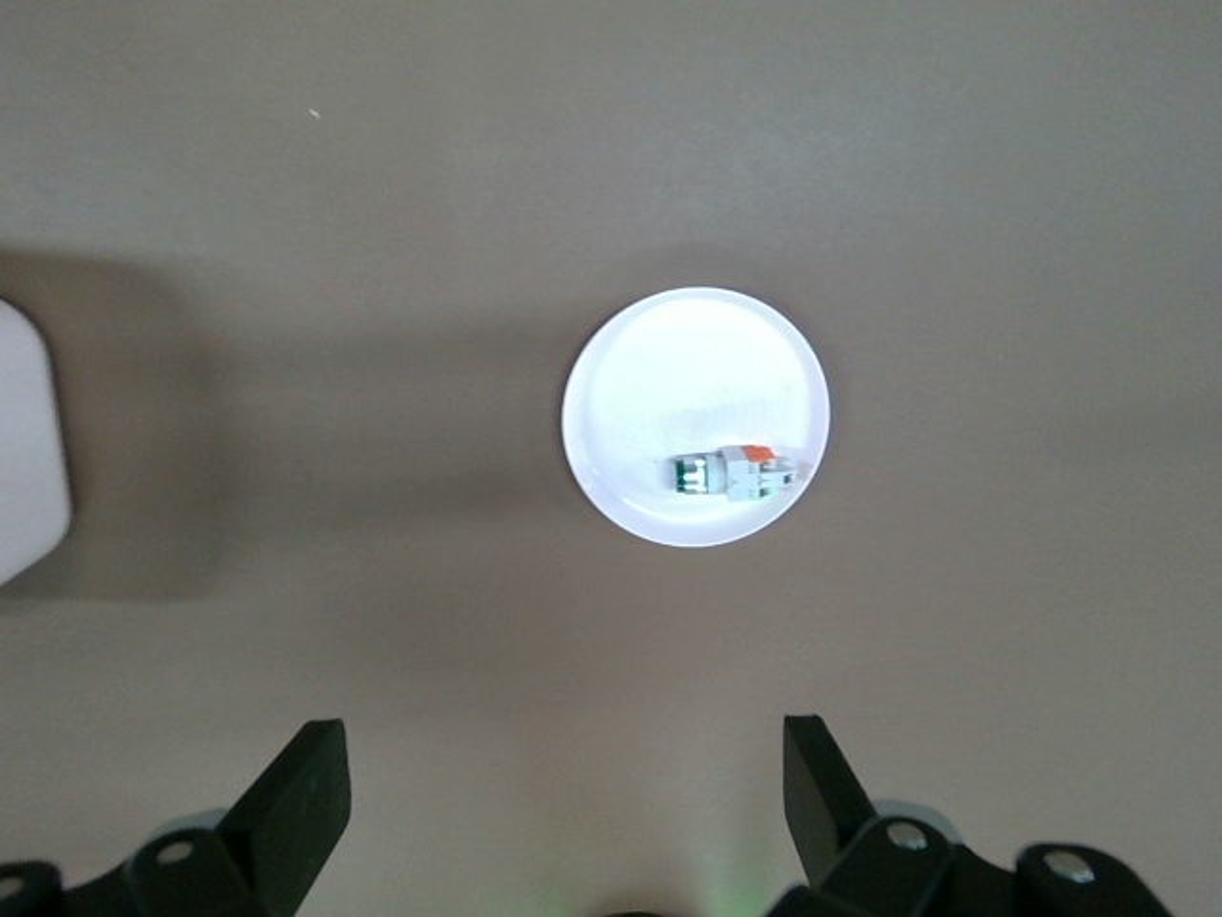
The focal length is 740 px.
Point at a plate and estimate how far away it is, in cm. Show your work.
Pixel: (697, 371)
Endpoints: (601, 511), (790, 322)
Size in pixels = √((790 − 601)² + (511 − 322)²) = 267 px
Physical size ≈ 18.5 cm
Depth = focal length × physical size / size in pixels = 740 × 18.5 / 267 = 51.3 cm
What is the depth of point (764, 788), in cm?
61.7
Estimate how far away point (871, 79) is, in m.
0.465
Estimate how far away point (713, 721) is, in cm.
59.8
